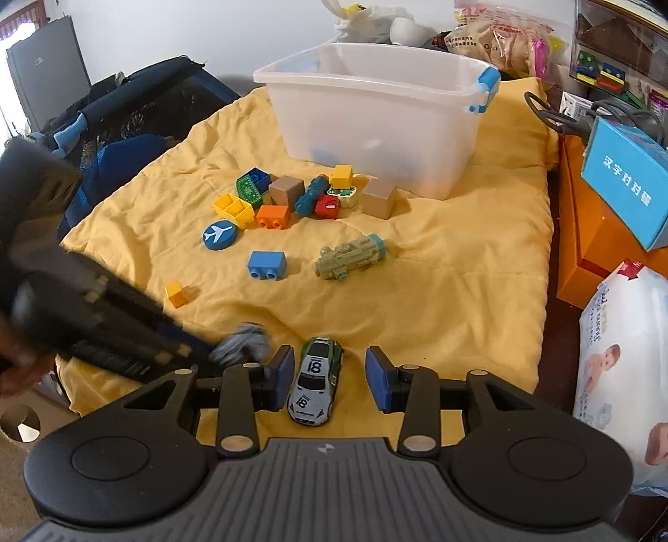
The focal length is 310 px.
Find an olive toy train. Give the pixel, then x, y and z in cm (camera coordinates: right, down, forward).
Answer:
(351, 257), at (1.9, -1.8, 26.3)

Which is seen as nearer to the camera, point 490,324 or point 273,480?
point 273,480

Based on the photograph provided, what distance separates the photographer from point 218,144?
0.483 meters

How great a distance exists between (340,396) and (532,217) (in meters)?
0.270

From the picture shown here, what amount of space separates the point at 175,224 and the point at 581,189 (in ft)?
1.521

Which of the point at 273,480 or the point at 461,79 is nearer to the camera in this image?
the point at 273,480

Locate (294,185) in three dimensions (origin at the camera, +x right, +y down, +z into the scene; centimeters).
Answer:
(-3.7, -10.0, 32.5)

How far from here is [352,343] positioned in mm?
223

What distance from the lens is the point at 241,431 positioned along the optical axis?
0.060m

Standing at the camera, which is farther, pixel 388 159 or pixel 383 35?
pixel 383 35

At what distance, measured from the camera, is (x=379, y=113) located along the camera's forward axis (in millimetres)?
280

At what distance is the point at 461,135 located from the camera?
27.2cm

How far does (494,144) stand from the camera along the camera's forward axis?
364mm

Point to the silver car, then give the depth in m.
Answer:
[246, 342], 0.211 m

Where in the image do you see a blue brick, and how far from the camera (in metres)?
(267, 264), 0.271 metres

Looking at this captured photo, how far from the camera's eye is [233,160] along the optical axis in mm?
430

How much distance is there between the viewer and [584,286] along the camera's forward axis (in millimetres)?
210

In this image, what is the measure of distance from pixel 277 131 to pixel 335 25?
1.218ft

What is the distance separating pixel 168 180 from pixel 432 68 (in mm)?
420

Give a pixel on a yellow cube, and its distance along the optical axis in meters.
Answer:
(178, 294), 0.262 meters

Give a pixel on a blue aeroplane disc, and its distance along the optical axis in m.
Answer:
(220, 235), 0.316 m

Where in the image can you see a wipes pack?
(622,346)

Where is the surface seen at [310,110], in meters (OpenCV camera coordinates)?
(-0.022, -0.198, 0.328)
